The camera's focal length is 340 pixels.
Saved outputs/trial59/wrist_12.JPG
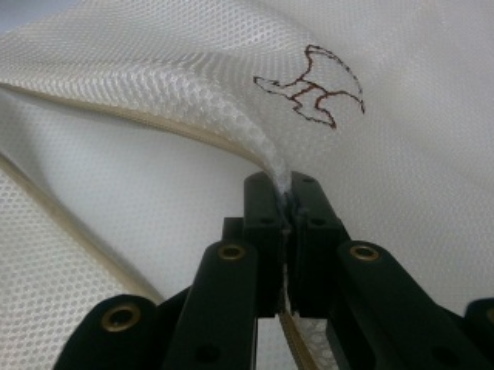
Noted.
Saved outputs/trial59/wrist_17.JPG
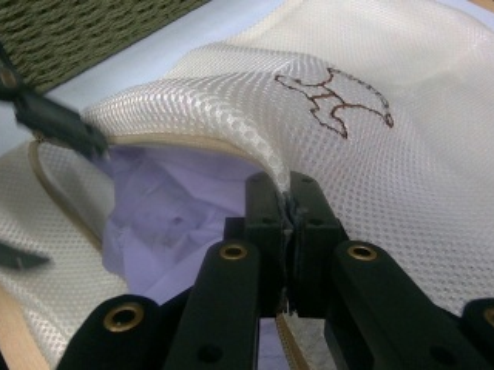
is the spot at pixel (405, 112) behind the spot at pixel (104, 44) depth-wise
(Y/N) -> N
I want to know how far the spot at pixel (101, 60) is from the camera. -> 335 millimetres
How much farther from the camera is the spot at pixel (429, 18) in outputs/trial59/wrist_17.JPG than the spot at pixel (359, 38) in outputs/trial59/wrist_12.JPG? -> 87 millimetres
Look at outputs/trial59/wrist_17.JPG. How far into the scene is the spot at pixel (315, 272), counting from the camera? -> 78 millimetres
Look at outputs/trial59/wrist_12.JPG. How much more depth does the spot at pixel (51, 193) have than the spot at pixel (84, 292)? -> 33 millimetres
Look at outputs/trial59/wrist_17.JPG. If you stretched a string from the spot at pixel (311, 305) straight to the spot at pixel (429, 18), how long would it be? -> 371 millimetres
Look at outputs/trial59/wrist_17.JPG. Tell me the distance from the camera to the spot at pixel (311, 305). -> 80 millimetres
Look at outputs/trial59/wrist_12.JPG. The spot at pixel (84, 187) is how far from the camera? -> 195 millimetres
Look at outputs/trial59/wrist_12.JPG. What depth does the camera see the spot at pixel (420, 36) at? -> 257 millimetres
